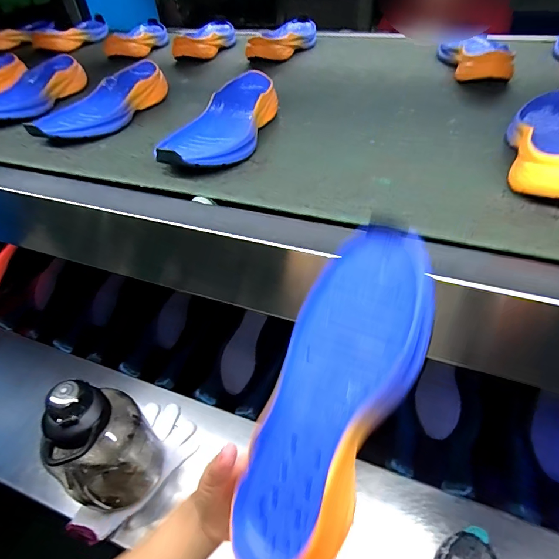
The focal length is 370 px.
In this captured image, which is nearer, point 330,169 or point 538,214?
point 538,214

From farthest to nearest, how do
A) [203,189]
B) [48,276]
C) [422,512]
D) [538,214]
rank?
1. [48,276]
2. [422,512]
3. [203,189]
4. [538,214]

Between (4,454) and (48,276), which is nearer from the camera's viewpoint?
(4,454)

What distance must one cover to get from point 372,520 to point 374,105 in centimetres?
61.5

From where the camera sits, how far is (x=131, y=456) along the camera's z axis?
1.653 ft

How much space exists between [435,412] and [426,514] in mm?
179

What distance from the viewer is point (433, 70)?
659 mm

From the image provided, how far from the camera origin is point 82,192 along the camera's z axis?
397mm

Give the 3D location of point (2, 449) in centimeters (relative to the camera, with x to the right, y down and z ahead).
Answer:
(-50.5, 31.1, 65.5)

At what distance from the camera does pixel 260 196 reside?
0.380m

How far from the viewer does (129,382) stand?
69.4 cm

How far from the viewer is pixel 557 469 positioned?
580 mm

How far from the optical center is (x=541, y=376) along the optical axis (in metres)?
0.612

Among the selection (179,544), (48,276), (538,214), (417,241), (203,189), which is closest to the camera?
(417,241)

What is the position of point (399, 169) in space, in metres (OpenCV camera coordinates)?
(0.132, -0.119, 0.405)

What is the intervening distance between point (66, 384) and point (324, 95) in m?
0.554

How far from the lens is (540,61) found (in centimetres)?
67.6

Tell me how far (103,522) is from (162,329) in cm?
39.6

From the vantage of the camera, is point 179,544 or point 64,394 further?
point 64,394

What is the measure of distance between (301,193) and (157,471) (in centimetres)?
47.9

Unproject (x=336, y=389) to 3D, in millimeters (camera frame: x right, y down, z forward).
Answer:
(41, 79, 256)

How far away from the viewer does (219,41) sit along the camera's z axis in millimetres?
848

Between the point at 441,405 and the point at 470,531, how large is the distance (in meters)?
0.216
